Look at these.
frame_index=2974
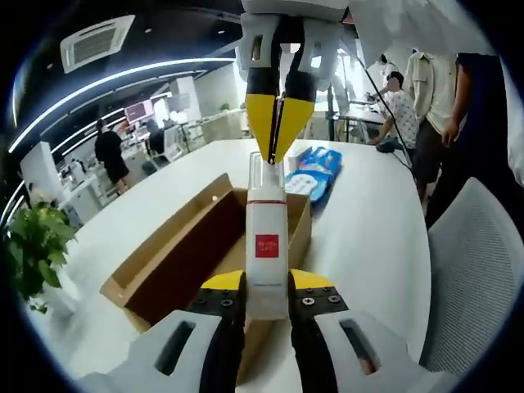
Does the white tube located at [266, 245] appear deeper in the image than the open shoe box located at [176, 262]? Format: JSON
{"answer": false}
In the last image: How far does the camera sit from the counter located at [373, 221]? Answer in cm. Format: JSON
{"answer_cm": 30.9}
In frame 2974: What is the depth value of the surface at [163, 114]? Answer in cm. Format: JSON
{"answer_cm": 459.7}
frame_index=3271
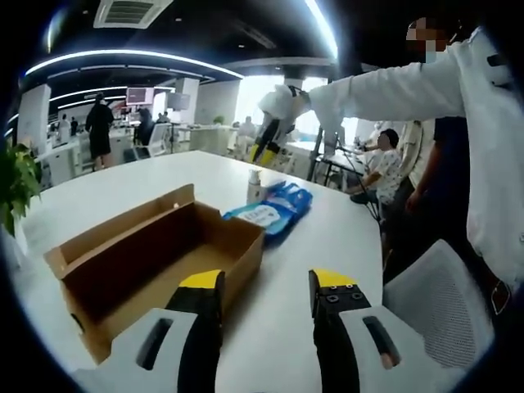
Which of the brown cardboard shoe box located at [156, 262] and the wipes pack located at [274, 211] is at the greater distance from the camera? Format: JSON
{"answer": "wipes pack"}
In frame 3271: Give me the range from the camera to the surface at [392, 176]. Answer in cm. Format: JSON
{"answer_cm": 145.8}
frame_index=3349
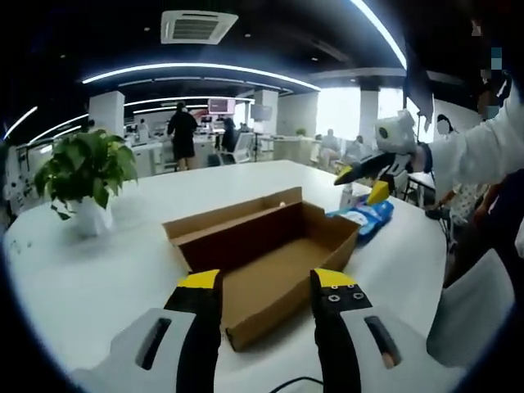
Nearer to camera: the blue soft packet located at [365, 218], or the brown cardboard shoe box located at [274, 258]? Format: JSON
{"answer": "brown cardboard shoe box"}
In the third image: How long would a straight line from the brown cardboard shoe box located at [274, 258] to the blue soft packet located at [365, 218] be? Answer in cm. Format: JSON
{"answer_cm": 28.5}
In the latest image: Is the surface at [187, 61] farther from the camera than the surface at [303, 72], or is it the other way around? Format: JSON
{"answer": "surface at [303, 72]"}
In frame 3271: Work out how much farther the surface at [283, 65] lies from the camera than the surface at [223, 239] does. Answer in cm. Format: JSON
{"answer_cm": 343.9}
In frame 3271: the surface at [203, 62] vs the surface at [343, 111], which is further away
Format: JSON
{"answer": "surface at [203, 62]"}
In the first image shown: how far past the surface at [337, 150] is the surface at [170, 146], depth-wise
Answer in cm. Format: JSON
{"answer_cm": 170.1}
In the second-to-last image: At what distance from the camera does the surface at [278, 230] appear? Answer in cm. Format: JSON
{"answer_cm": 36.2}
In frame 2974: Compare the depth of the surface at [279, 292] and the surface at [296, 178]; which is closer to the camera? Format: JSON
{"answer": "surface at [279, 292]"}
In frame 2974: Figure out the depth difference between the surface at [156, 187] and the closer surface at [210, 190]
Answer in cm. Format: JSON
{"answer_cm": 28.3}
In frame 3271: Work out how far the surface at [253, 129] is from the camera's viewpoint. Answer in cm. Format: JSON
{"answer_cm": 415.2}
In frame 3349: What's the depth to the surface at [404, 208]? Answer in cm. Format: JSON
{"answer_cm": 58.4}
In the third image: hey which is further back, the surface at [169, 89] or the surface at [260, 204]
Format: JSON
{"answer": "surface at [169, 89]"}
